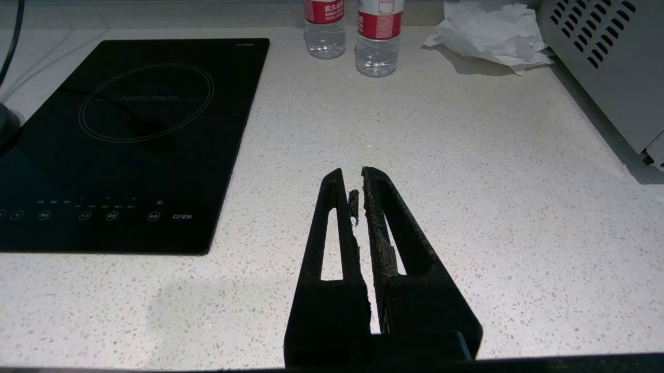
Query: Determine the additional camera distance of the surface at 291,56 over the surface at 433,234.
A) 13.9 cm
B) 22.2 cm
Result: B) 22.2 cm
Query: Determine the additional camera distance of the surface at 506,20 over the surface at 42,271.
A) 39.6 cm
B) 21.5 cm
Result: B) 21.5 cm
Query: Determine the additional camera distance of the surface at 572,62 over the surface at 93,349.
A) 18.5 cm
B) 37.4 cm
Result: A) 18.5 cm
